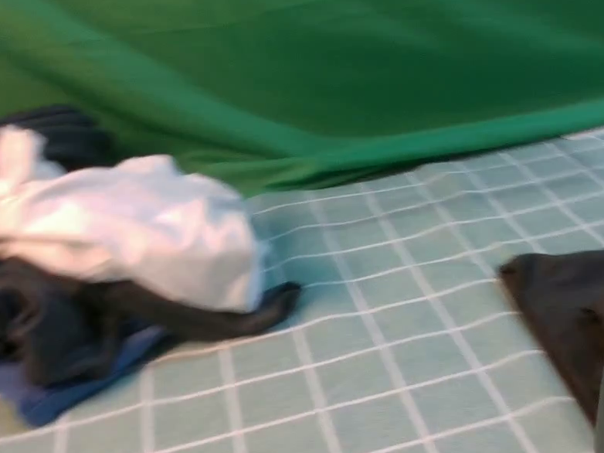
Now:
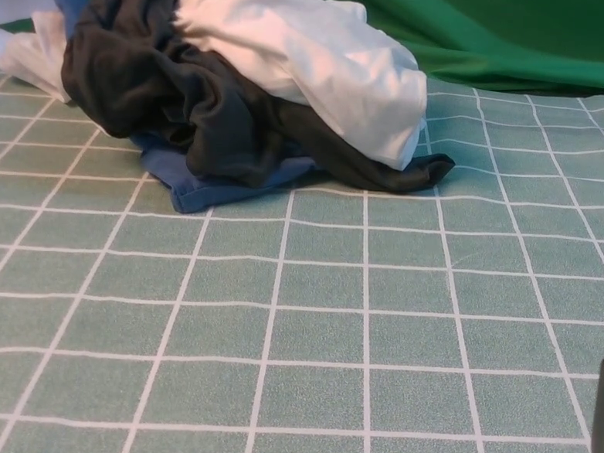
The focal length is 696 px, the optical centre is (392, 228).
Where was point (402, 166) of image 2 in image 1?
[250, 308]
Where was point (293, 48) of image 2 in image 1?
[99, 232]
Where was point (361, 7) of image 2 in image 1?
[165, 158]
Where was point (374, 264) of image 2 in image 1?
[245, 428]
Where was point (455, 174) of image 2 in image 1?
[308, 295]
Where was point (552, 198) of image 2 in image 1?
[405, 293]
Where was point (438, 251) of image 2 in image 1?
[306, 391]
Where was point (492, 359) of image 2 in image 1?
out of view
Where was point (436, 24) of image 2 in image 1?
[254, 139]
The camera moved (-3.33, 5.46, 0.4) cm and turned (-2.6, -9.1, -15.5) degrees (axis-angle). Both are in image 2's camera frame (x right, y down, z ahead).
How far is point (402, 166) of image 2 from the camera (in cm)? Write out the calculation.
Same point in image 1: (250, 308)
Lens distortion: small
With the camera's turn undone = (250, 308) rotated by (2.6, 9.1, 15.5) degrees = (350, 250)
Shift in y = 250 - 166 = 84 px
Pixels from centre = 250 - 228 = 22 px
Depth = (focal length * move down - pixels from centre * move ahead) / shift = (696 * 5.46 - 22 * 0.4) / 84 = (3800.16 - 8.8) / 84 = 3791.36 / 84 = 45.1 cm
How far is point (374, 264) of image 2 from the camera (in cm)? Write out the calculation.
Same point in image 1: (245, 428)
Lens distortion: small
With the camera's turn undone = (245, 428) rotated by (2.6, 9.1, 15.5) degrees = (315, 360)
Shift in y = 360 - 264 = 96 px
Pixels from centre = 360 - 228 = 132 px
Depth = (focal length * move down - pixels from centre * move ahead) / shift = (696 * 5.46 - 132 * 0.4) / 96 = (3800.16 - 52.8) / 96 = 3747.36 / 96 = 39.0 cm
